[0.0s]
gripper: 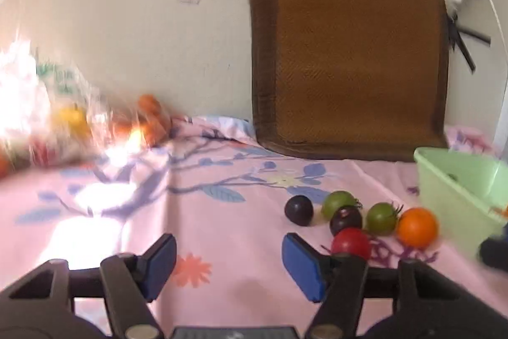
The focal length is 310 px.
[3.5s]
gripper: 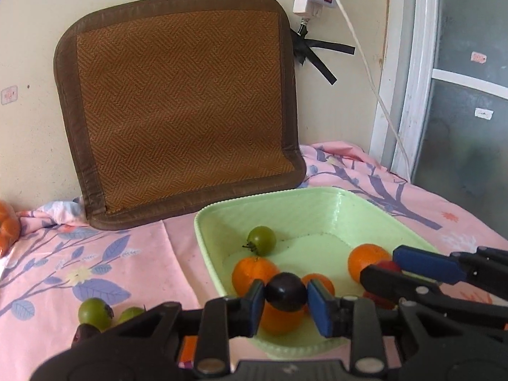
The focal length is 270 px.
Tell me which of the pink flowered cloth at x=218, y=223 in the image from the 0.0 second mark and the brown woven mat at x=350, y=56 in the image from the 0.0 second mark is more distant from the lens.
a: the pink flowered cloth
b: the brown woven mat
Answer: b
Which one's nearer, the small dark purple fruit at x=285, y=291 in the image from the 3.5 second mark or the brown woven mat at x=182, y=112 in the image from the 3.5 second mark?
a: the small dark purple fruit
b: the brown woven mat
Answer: a
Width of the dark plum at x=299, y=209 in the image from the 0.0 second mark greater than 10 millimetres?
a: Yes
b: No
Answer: a
